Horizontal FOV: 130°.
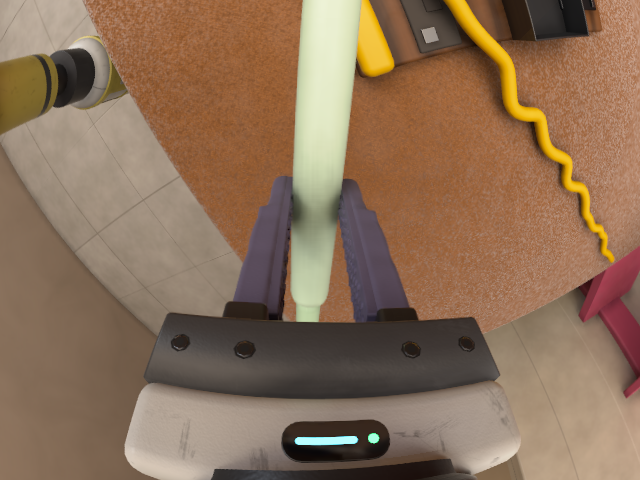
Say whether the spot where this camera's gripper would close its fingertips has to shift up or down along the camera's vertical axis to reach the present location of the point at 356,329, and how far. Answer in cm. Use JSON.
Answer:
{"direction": "down", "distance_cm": 5.0}

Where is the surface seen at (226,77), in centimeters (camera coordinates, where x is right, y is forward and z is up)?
(-10.4, 26.7, 18.1)

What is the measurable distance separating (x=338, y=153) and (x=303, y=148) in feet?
0.055

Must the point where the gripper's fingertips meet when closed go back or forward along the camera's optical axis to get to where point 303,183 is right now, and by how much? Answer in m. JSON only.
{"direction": "back", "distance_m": 0.029}

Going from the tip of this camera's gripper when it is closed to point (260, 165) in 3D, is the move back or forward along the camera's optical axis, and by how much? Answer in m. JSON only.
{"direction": "forward", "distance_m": 0.168}

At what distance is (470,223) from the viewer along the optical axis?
0.393 m

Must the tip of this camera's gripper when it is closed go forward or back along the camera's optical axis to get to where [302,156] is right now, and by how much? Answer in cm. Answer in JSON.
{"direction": "back", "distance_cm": 3.6}

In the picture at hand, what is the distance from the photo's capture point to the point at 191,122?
29.5cm

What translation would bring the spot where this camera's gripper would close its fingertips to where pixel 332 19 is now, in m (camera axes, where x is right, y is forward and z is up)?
(0.008, -0.075, 0.060)

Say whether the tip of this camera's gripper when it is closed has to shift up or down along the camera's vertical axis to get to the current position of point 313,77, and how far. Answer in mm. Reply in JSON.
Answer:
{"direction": "up", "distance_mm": 39}

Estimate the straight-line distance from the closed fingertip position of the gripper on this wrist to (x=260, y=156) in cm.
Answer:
18.9

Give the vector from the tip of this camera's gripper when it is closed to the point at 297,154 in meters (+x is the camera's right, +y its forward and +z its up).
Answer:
(-0.008, -0.034, 0.011)

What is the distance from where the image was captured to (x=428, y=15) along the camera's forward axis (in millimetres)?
215

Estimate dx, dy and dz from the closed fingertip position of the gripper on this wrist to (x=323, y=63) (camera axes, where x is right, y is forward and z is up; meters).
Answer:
(0.004, -0.063, 0.044)

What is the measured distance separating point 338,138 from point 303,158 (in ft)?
0.062

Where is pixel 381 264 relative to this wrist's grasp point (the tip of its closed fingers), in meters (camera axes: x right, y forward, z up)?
(0.024, -0.067, -0.038)

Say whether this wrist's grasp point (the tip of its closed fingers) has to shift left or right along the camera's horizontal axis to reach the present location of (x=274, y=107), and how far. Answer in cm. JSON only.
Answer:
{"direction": "left", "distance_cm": 4.9}

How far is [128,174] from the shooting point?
107.3cm

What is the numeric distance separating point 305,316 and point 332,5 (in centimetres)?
19.1

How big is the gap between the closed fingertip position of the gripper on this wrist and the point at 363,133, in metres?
0.185
